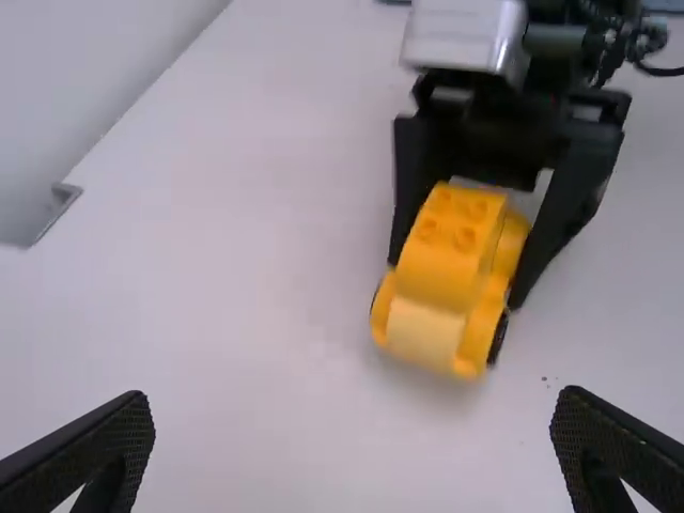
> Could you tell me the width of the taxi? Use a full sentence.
The taxi measures 5.1 cm across.
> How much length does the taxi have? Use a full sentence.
Lengthwise, the taxi comes in at around 8.5 cm.
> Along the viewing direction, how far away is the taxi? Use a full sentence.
The taxi lies at roughly 17.0 cm from the camera.
